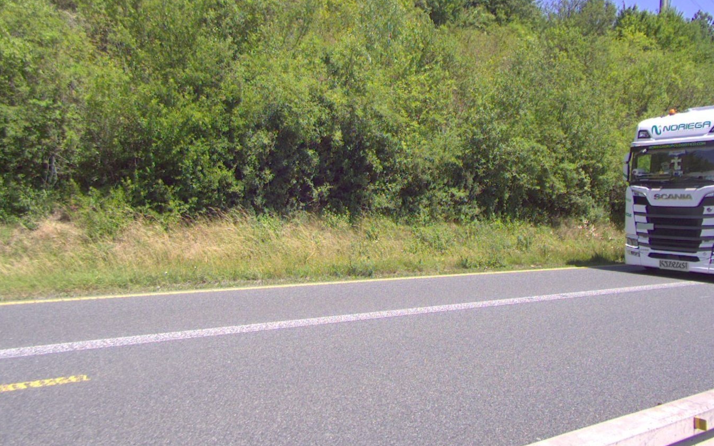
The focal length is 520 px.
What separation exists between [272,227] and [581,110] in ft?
42.1

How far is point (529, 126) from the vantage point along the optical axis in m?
18.4

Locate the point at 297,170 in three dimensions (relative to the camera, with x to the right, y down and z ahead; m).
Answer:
(-1.60, -1.36, 13.83)

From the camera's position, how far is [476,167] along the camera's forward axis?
1729 cm

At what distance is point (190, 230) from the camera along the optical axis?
1170 centimetres

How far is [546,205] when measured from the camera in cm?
2096

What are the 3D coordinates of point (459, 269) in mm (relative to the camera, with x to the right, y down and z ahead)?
(2241, 988, 11836)

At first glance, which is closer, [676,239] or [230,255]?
[230,255]

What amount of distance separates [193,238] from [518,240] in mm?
9821

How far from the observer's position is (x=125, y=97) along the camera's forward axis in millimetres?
10554

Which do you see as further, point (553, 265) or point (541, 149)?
point (541, 149)

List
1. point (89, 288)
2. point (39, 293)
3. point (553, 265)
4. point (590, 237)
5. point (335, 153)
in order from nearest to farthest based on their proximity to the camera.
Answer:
1. point (39, 293)
2. point (89, 288)
3. point (553, 265)
4. point (335, 153)
5. point (590, 237)

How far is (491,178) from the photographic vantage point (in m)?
18.5

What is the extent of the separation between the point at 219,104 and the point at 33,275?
19.8ft

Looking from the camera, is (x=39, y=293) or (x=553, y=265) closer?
(x=39, y=293)

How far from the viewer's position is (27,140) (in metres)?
10.9

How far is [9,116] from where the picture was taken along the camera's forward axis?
392 inches

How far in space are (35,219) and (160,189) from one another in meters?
2.64

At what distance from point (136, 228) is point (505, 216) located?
12323 mm

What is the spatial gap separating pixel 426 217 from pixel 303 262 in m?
6.56

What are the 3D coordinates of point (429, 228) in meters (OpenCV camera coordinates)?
(2.01, 0.14, 14.92)

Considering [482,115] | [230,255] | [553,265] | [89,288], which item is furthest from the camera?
[482,115]

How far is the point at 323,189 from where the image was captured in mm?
14186
